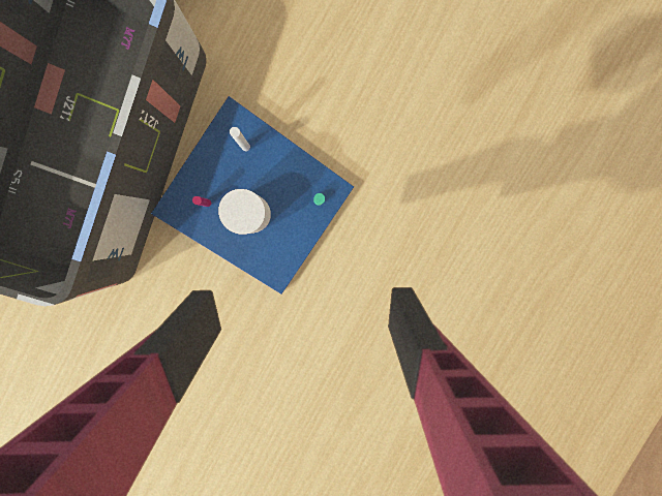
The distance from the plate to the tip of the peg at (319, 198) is 8 millimetres.
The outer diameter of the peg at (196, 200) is 5 millimetres.
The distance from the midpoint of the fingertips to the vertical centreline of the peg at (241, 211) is 53 millimetres.
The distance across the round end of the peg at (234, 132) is 6 millimetres.
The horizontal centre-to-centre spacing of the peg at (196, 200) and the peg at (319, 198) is 77 millimetres.
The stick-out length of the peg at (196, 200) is 16 millimetres.
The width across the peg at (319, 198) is 7 millimetres.
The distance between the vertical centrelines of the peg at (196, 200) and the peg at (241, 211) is 30 millimetres.
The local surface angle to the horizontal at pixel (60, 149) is 0°.
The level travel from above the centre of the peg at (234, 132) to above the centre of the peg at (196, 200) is 47 millimetres.
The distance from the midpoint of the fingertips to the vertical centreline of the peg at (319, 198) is 50 millimetres.
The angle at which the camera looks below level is 82°.
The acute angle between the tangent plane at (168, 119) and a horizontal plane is 90°.
